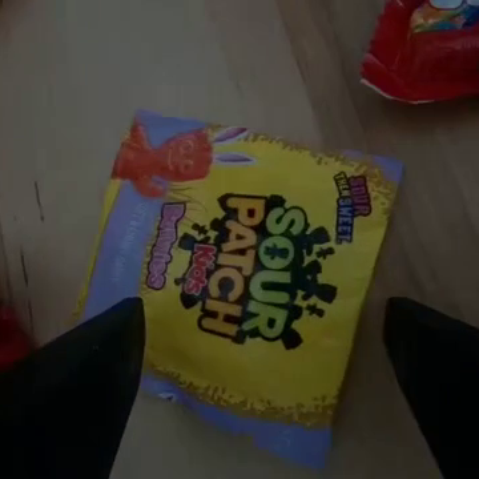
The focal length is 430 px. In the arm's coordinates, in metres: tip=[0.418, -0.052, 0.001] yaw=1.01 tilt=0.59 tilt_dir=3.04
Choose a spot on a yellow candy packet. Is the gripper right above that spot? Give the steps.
Yellow candy packet: at (240, 278)
Spot straight below the gripper: (271, 315)
Offset right in the picture ≈ -0.008 m
Offset up in the picture ≈ 0.009 m
Picture right, in the arm's axes = (cos(yaw), sin(yaw)) = (cos(1.01), sin(1.01)) = (0.532, 0.847)
Picture up, in the arm's axes = (-sin(yaw), cos(yaw)) = (-0.847, 0.532)
Move = offset right × picture right + offset up × picture up = -0.008 × (0.532, 0.847) + 0.009 × (-0.847, 0.532) = (-0.012, -0.002) m
New position = tip + move = (0.418, -0.052) + (-0.012, -0.002) = (0.406, -0.054) m
Distance to move = √((-0.012)² + (-0.002)²) = 0.012 m
Lined up (within 0.02 m)? 0.012 < 0.02, so yes
